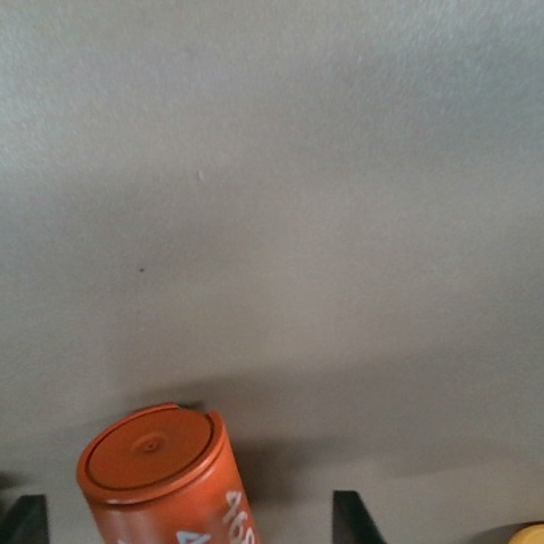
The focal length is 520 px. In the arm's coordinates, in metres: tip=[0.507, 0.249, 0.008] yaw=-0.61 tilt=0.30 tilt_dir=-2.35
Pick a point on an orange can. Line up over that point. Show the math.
Orange can: at (181, 533)
Spot straight below the gripper: (192, 507)
Gap right in the picture ≈ -0.001 m
Gap up in the picture ≈ 0.009 m (measured in the arm's xy plane; from this camera angle, the point appears below the landing spot)
Picture right, in the arm's axes = (cos(yaw), sin(yaw)) = (cos(-0.61), sin(-0.61)) = (0.820, -0.573)
Picture up, in the arm's axes = (-sin(yaw), cos(yaw)) = (0.573, 0.820)
Move = gap right × picture right + gap up × picture up = -0.001 × (0.820, -0.573) + 0.009 × (0.573, 0.820) = (0.004, 0.008) m
New position = tip + move = (0.507, 0.249) + (0.004, 0.008) = (0.511, 0.257) m
Distance to move = √(0.004² + 0.008²) = 0.009 m
Lined up already (within 0.02 m)? 0.009 < 0.02, so yes
